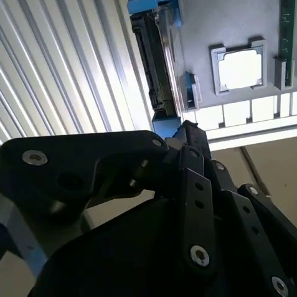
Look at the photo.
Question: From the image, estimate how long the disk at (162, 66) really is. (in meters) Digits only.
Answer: 0.066

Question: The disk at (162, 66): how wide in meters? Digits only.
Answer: 0.014

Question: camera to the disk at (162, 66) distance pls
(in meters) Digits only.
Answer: 0.154

